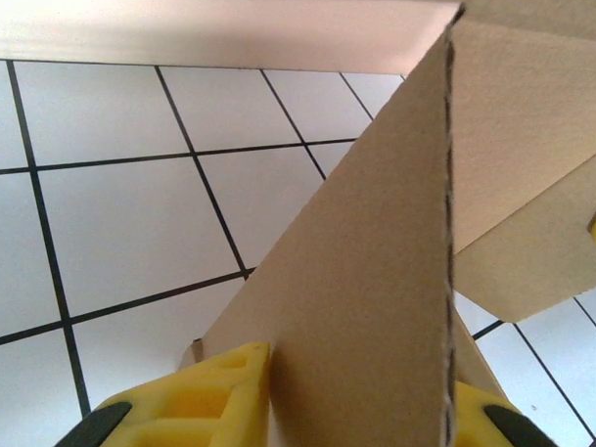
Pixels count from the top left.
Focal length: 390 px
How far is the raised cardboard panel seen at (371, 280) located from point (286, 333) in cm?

3.4

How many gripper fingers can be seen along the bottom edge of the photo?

Two gripper fingers can be seen along the bottom edge.

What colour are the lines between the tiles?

The lines between the tiles are black.

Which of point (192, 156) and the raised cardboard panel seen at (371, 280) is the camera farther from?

point (192, 156)

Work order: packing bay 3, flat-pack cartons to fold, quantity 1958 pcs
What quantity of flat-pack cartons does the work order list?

The work order lists 1958 pcs.

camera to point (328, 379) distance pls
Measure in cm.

6.9

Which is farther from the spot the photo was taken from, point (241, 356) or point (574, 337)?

point (574, 337)

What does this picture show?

A gripper with yellow fingers is at a raised cardboard flap, with more cardboard around it and a white tiled surface with dark lines below.

